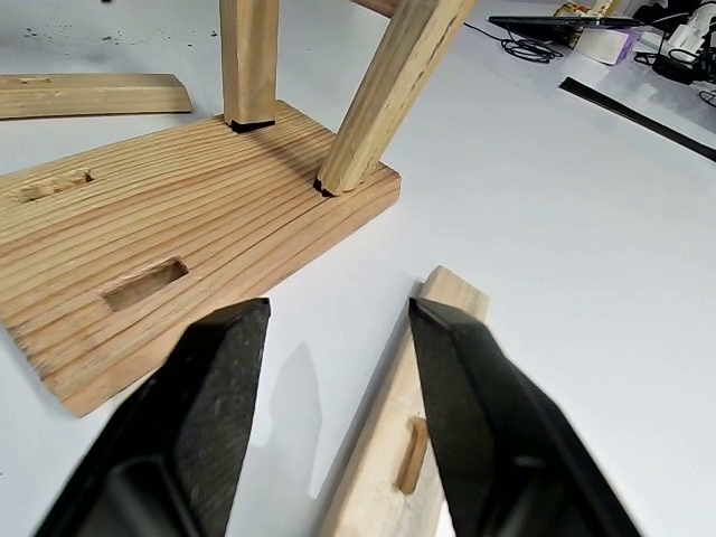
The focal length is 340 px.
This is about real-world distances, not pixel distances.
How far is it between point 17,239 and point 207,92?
0.224 metres

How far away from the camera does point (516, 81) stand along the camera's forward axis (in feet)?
1.666

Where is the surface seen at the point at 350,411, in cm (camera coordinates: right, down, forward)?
(0.0, 5.6, 15.4)

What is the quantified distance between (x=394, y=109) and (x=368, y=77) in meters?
0.019

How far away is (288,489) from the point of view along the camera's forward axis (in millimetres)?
130

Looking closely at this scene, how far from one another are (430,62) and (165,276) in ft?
0.537

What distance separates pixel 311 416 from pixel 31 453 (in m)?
0.102

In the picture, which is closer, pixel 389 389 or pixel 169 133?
pixel 389 389

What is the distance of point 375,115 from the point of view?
0.175 m

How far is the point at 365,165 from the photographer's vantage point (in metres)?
0.205

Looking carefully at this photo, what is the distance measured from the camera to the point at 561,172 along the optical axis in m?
0.347

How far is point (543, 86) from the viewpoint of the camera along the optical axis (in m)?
0.515

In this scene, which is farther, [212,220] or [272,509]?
[212,220]

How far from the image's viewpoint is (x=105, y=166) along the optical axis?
0.192 meters

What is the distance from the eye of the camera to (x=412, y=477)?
4.75 inches

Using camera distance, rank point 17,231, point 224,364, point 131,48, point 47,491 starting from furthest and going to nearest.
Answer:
point 131,48, point 17,231, point 47,491, point 224,364

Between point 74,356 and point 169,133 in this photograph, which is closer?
point 74,356

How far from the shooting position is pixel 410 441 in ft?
0.422

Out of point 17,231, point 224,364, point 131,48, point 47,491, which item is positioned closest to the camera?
point 224,364

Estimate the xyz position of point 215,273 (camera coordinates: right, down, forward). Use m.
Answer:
(-0.064, -0.007, 0.162)

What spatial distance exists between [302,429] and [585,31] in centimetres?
96.7

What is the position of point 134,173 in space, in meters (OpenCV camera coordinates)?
(-0.122, -0.064, 0.192)

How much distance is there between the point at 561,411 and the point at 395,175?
0.210 metres
